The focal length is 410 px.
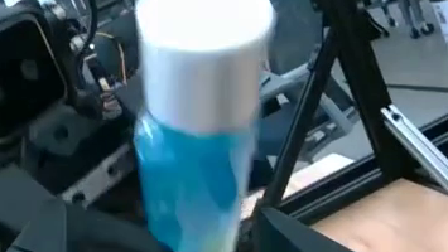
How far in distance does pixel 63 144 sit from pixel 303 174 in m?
0.618

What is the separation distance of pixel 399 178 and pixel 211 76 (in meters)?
0.607

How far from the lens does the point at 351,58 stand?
0.582m

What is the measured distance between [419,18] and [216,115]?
506.9 centimetres

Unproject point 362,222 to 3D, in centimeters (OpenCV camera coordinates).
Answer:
(17.6, 12.6, 55.3)

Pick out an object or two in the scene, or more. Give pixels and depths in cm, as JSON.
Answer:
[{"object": "bottle", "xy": [196, 133], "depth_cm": 8.4}]

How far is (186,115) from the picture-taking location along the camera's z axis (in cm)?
8.1

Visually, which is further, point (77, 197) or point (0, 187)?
point (77, 197)

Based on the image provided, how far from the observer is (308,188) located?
2.164 ft

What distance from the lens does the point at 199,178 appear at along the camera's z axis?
91 mm

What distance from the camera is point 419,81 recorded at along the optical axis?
125.99 inches

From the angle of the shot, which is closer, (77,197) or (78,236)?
(78,236)

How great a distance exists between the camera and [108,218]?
4.62 inches

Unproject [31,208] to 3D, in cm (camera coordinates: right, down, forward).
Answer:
(-6.4, 2.8, 12.7)

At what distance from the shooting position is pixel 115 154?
17.8 cm

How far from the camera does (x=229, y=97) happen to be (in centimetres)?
8.0

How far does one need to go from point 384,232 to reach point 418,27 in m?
4.625

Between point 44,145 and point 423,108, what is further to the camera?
point 423,108
